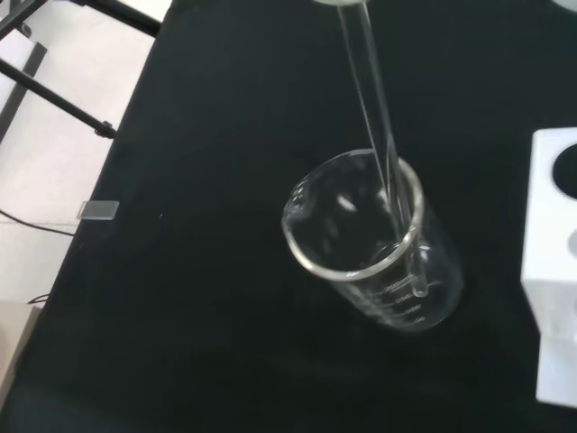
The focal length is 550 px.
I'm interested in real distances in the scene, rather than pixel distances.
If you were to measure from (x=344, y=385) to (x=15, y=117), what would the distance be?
225.4 cm

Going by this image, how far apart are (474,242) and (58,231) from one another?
1644mm

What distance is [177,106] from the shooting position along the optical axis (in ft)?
1.713

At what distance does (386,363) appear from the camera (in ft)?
1.051

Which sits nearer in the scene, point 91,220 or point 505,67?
point 505,67

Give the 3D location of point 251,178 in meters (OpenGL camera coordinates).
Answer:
(-0.032, 0.031, -0.437)

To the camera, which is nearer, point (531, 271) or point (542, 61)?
point (531, 271)

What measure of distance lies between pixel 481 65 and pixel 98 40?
204.2 cm

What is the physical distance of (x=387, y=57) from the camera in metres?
0.427

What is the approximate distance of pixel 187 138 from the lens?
0.494 meters

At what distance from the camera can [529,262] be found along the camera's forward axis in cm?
21.8

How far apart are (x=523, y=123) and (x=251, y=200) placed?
0.199 meters

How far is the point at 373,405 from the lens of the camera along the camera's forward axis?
313mm

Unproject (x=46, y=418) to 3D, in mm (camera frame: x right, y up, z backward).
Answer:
(-186, -153, -424)

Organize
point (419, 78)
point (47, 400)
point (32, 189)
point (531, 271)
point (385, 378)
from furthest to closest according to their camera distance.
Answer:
1. point (32, 189)
2. point (47, 400)
3. point (419, 78)
4. point (385, 378)
5. point (531, 271)

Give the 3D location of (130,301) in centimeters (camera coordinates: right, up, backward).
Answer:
(-12.7, -6.7, -43.7)

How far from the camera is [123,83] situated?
1929 millimetres

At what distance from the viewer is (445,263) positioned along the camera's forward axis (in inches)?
11.19

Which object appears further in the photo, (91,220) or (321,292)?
(91,220)

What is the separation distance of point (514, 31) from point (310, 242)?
0.227 meters

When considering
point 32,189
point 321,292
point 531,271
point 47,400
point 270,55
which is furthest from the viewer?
point 32,189

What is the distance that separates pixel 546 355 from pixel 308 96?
10.38 inches

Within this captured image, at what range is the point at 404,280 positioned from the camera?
0.258 m
